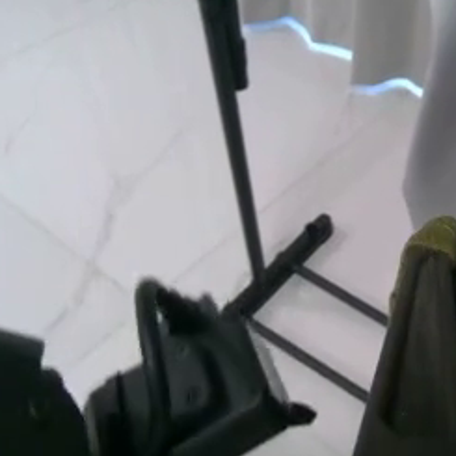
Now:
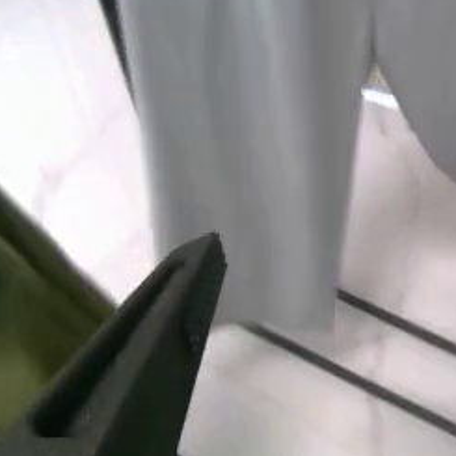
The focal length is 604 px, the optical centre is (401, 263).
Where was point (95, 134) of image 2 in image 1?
[168, 144]
